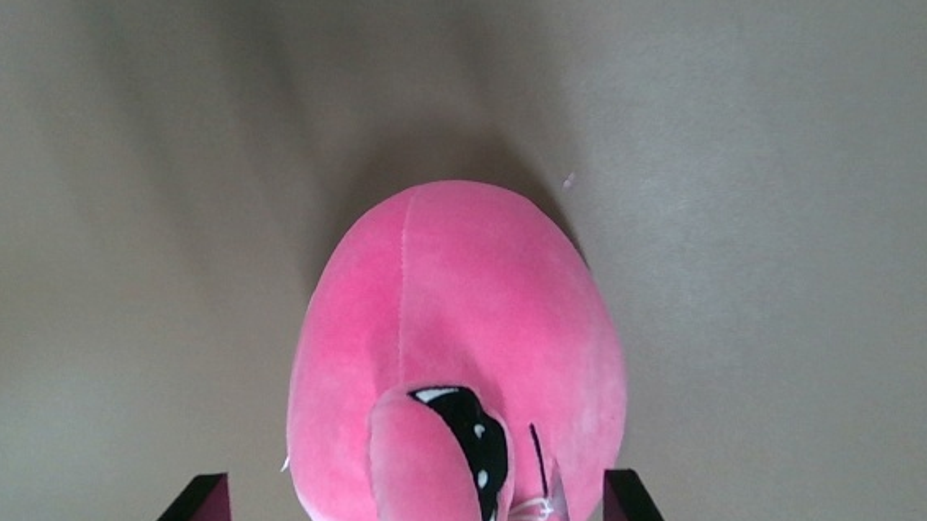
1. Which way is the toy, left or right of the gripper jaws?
right
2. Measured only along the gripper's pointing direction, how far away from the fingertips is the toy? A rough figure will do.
0.04 m
